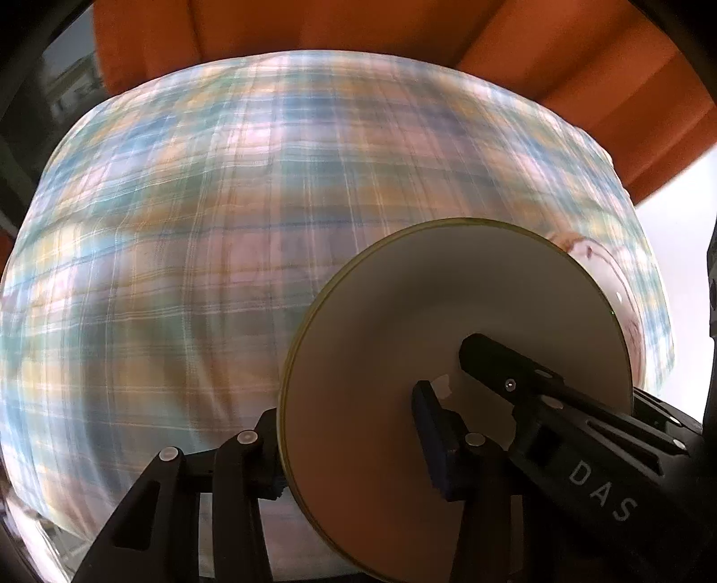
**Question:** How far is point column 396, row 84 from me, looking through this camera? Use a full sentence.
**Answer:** Along the camera's viewing axis, point column 396, row 84 is 0.278 metres out.

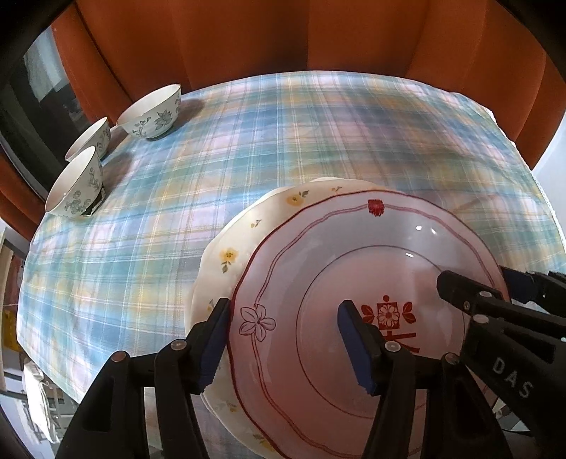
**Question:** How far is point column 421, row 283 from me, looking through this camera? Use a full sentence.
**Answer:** Along the camera's viewing axis, point column 421, row 283 is 0.125 metres out.

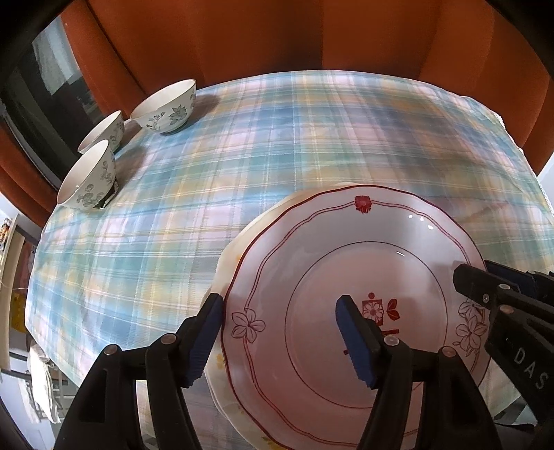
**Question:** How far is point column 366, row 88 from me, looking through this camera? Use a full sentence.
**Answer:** Along the camera's viewing axis, point column 366, row 88 is 0.306 metres out.

